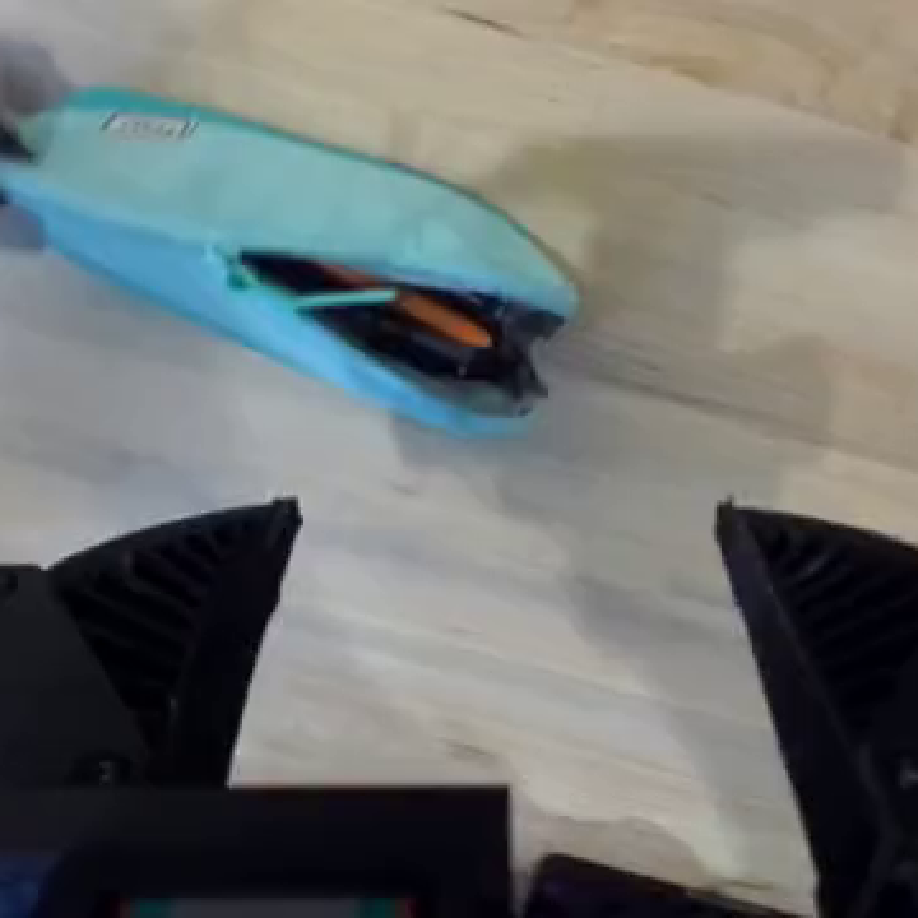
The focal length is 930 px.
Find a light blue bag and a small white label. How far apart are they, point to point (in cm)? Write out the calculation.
Light blue bag: pixel (200, 205), depth ~ 33.3 cm
Small white label: pixel (138, 126), depth ~ 36.6 cm
Difference in the image plane ~ 5.3 cm
Depth difference = 36.6 - 33.3 = 3.3 cm
Distance = sqrt(difference in the image plane**2 + depth difference**2) = sqrt(5.3**2 + 3.3**2) = 6.2 cm
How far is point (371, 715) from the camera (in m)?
0.471
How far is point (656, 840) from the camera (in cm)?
48.5
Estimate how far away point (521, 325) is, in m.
0.378
